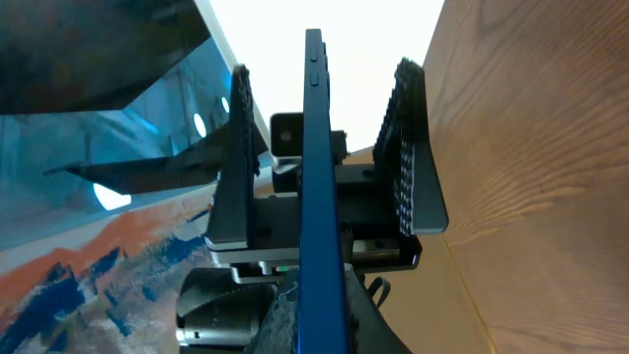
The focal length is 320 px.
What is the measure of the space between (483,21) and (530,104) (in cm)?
13.5

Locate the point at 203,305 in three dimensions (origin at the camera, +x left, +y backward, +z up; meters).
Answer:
(0.076, -0.218, -0.088)

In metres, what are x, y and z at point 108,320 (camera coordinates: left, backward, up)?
(0.521, -0.797, -0.362)

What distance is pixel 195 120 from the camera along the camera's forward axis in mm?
679

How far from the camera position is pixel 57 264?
2.773 ft

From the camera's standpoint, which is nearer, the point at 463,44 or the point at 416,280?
the point at 463,44

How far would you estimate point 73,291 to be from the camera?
0.821 m

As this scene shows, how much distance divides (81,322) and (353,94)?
2.849 feet

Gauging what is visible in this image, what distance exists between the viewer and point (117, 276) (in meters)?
0.834

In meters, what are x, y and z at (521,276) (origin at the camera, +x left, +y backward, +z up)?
(-0.356, -0.550, -0.170)

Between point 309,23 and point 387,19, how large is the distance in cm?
13.2

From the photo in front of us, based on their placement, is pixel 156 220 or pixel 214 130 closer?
pixel 214 130

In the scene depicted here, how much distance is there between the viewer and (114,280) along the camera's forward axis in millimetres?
830

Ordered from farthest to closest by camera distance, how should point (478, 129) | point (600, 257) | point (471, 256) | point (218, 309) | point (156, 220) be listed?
point (156, 220) > point (471, 256) > point (478, 129) > point (600, 257) > point (218, 309)

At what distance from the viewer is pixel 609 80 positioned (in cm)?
30.4

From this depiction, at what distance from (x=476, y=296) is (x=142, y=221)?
88.9 cm

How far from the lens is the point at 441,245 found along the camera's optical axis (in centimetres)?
85.9

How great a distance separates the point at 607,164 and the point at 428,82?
15.02 inches

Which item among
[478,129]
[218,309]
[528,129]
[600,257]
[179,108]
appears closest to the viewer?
[218,309]

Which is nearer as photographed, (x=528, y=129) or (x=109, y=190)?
(x=528, y=129)

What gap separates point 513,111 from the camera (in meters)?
0.441

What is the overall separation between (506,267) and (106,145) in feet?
2.742

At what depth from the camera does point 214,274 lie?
0.757 feet
